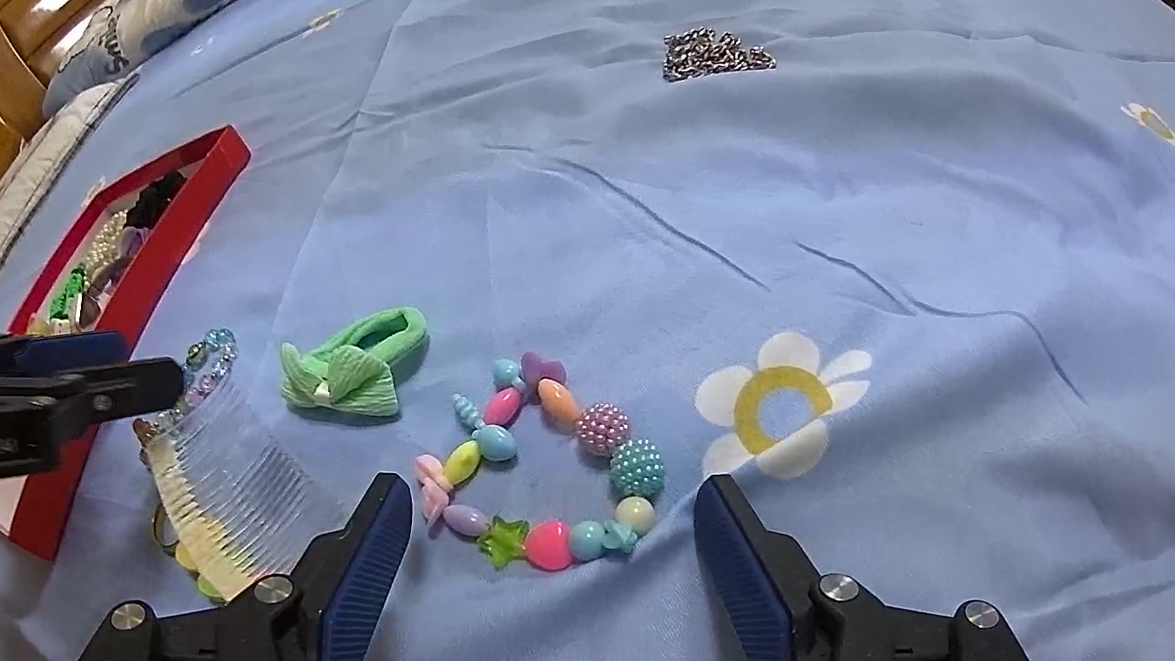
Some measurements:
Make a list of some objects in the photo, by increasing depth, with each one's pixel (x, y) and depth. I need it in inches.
colorful beaded bracelet: [602, 429]; 5.2 in
clear plastic comb: [243, 511]; 5.9 in
green bow hair tie: [351, 372]; 6.0 in
silver metal chain: [696, 52]; 9.3 in

